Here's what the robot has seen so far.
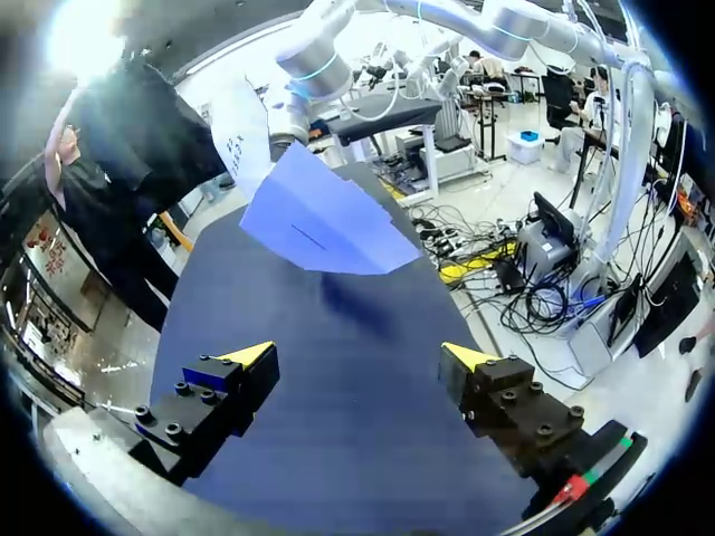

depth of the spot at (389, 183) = 1.9 metres
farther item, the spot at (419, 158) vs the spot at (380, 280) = the spot at (419, 158)
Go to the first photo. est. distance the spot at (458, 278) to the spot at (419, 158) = 1.2 metres
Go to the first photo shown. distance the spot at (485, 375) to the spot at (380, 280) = 0.3 metres
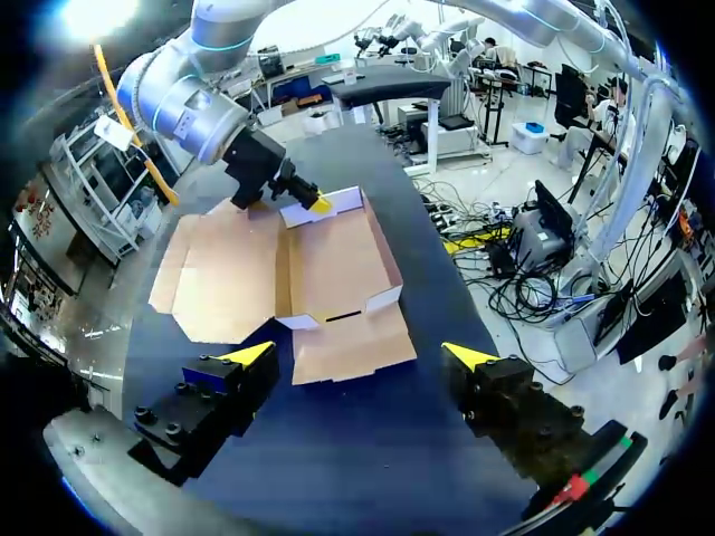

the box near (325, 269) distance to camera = 0.3 metres
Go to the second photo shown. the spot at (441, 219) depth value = 1.3 metres
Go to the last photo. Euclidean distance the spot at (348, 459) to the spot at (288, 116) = 4.4 metres
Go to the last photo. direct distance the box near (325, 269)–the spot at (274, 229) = 0.1 metres
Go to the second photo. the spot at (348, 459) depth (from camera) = 0.2 metres
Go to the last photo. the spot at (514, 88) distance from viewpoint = 3.4 metres
